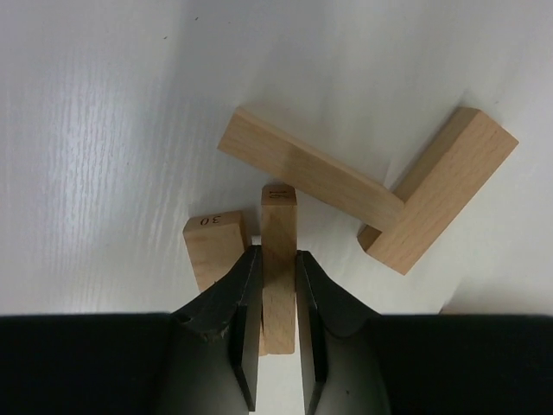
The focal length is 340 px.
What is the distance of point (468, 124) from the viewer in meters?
0.134

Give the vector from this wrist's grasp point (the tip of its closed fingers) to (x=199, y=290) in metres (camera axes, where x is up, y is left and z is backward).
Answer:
(-0.017, 0.038, -0.019)

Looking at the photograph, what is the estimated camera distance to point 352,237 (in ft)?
0.536

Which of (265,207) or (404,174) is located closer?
(265,207)

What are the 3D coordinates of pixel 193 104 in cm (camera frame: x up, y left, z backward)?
(4.3, 3.6, -13.6)

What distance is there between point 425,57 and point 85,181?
0.150m

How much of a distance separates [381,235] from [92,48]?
137 millimetres

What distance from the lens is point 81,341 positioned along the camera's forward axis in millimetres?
32

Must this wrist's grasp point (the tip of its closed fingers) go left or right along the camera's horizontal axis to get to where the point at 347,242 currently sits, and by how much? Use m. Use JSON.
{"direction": "right", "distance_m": 0.034}

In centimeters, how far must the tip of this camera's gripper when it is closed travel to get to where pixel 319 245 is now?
2.6

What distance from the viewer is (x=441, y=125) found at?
146 millimetres

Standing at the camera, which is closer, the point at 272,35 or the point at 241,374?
the point at 241,374

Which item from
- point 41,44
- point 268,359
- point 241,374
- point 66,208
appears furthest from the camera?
point 268,359

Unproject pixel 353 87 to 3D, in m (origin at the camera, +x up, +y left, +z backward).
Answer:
(0.050, -0.029, -0.138)

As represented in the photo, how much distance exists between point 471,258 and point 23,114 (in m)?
0.212

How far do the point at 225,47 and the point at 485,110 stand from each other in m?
0.112

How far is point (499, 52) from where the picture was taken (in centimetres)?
13.6

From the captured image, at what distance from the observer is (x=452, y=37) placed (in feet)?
0.437

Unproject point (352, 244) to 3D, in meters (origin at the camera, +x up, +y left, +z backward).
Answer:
(-0.016, -0.034, -0.165)

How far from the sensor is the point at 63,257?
0.156m

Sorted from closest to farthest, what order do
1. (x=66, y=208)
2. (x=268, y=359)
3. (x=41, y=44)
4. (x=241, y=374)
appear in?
1. (x=241, y=374)
2. (x=41, y=44)
3. (x=66, y=208)
4. (x=268, y=359)

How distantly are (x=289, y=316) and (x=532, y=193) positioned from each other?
0.427 feet

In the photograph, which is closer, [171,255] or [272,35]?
[272,35]

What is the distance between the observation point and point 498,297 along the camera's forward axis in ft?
0.604

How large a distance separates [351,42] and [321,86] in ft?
0.063

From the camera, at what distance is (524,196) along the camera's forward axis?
162mm

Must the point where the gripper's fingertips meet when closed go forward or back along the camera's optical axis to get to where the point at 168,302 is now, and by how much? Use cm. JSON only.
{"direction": "forward", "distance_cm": 2.0}
